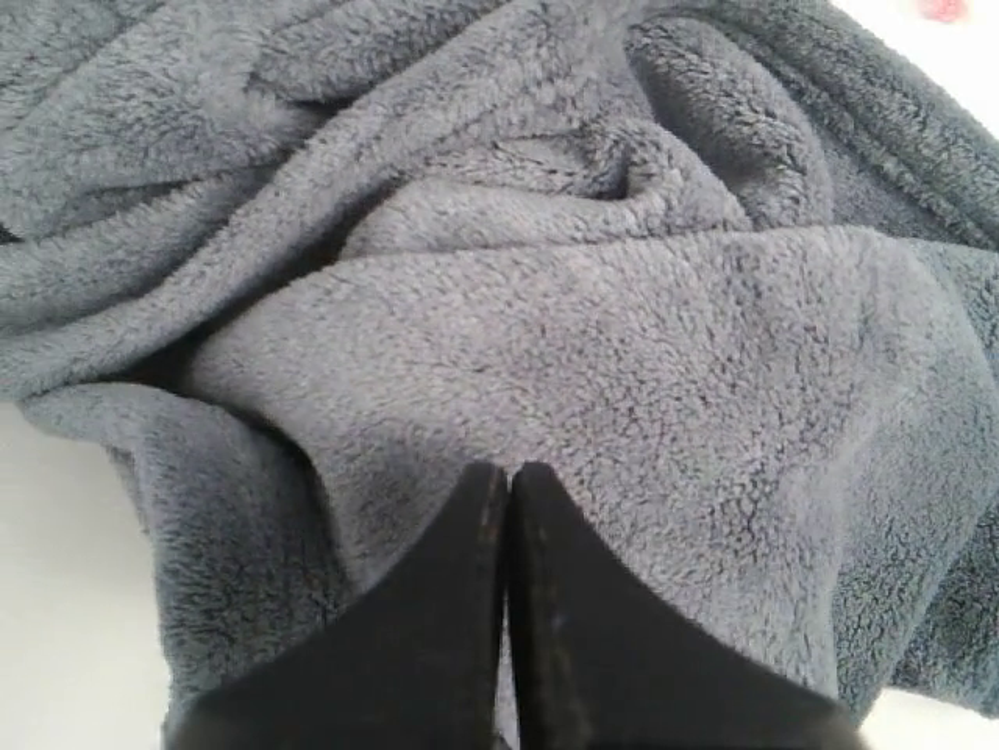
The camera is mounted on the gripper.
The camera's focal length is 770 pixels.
1. Could you tell me how far to the left or right the towel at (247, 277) is from the fingers? Write numbers in words.
left by two inches
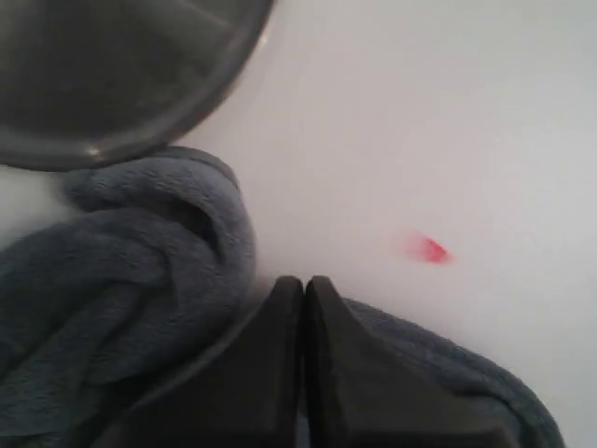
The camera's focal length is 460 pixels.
2. Could you tell me how far to the left or right the towel at (121, 291) is from the fingers? Write numbers in words.
left by three inches
